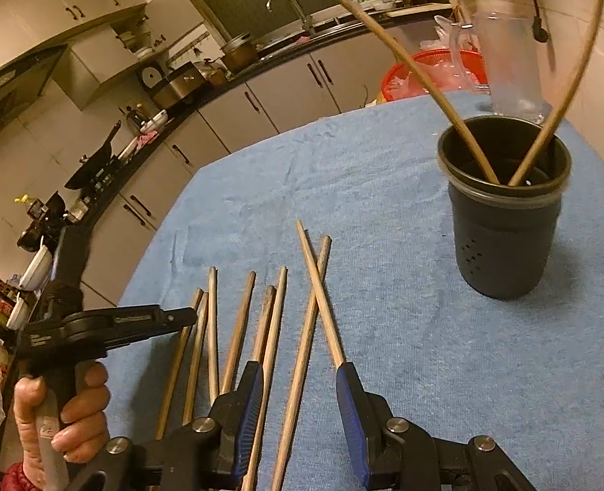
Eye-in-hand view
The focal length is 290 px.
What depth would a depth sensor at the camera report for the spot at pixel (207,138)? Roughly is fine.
About 154 cm.

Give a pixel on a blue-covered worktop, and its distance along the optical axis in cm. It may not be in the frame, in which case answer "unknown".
(388,319), 20 cm

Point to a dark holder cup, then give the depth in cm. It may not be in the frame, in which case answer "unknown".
(505,238), 13 cm

